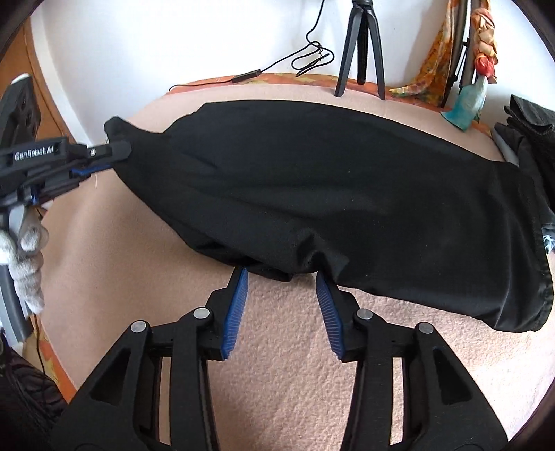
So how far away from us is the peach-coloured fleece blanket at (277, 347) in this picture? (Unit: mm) 112
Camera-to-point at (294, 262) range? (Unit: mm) 130
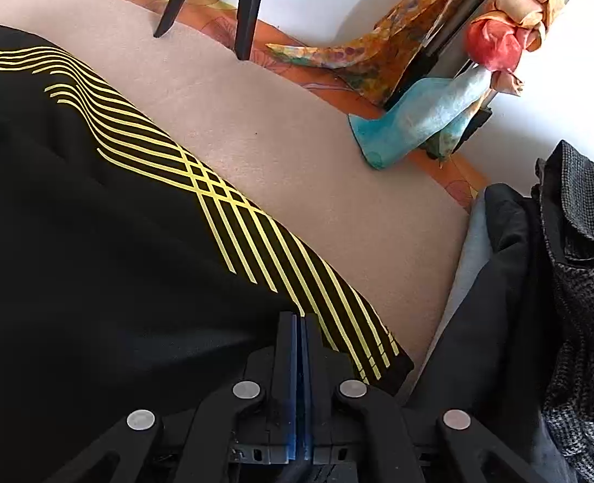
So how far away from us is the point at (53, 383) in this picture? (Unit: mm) 99
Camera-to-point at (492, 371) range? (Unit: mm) 124
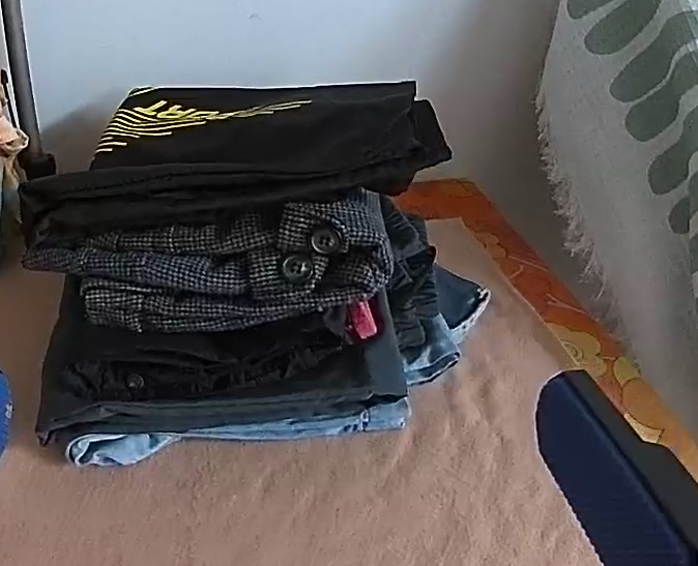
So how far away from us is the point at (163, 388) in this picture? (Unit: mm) 356
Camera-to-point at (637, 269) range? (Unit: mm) 532
